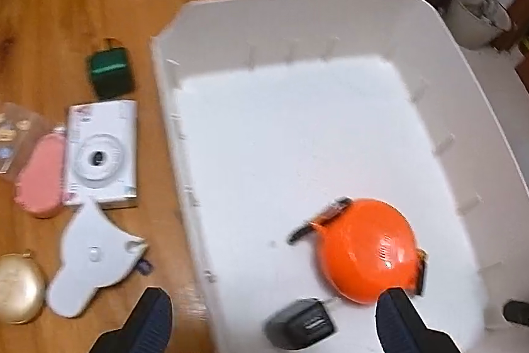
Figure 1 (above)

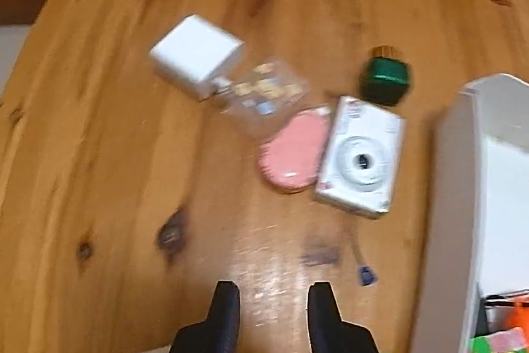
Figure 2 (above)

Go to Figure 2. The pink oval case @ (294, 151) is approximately 4.2 centimetres in width.
